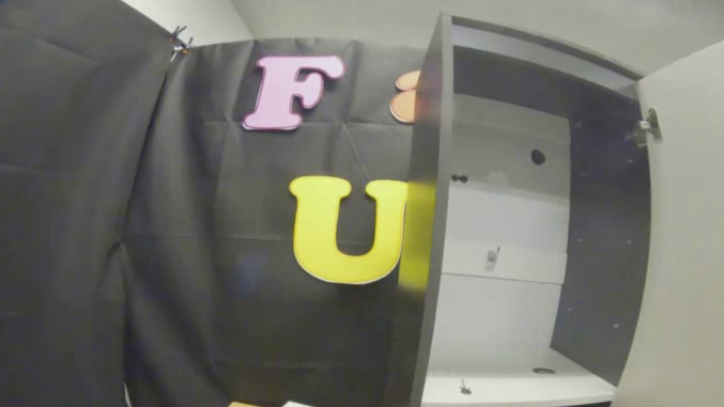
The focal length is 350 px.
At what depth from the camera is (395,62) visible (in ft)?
3.356

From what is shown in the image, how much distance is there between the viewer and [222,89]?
3.079 ft

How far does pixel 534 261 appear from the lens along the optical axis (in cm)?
69.2

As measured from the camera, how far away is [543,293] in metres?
0.685

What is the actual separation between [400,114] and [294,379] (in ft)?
3.042

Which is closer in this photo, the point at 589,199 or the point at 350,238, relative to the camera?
the point at 589,199

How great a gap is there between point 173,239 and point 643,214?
1.087 m

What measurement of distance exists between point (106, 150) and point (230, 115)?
39.4cm

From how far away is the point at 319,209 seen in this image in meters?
0.915

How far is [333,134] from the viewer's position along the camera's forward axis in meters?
0.972

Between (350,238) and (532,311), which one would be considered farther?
(350,238)

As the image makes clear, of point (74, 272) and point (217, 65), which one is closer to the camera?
point (74, 272)

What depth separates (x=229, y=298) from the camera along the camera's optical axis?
0.841m

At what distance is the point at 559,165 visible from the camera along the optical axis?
0.744 m

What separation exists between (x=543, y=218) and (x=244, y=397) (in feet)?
3.218

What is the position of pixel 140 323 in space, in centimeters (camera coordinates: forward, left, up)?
(76.9, 63.6, -34.5)

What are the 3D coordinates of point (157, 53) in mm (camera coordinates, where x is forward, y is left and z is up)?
(909, 664, 628)

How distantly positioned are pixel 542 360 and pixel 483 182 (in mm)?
454

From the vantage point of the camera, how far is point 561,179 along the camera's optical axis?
73.6cm

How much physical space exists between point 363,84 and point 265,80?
0.291 metres

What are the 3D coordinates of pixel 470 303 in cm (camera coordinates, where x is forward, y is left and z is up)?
(66.1, -22.9, -23.1)
